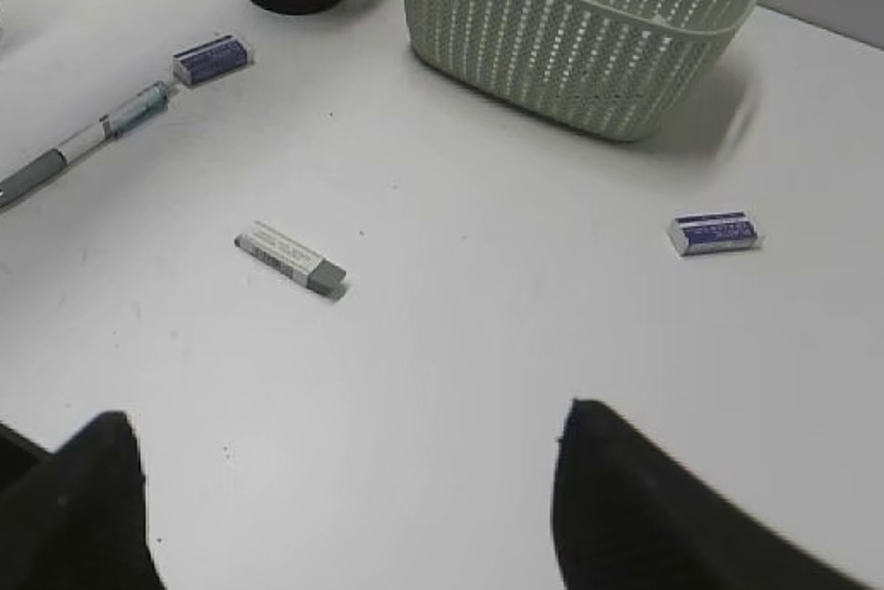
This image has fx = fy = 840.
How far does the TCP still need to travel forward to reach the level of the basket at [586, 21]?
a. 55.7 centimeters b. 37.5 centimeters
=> b
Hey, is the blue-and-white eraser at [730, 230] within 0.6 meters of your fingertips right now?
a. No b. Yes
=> b
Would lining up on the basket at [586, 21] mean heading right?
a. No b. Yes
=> b
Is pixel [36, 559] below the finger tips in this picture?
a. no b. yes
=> b
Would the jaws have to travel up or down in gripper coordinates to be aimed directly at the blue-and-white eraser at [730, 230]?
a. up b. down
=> b
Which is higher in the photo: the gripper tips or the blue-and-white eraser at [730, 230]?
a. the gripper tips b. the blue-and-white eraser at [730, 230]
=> b
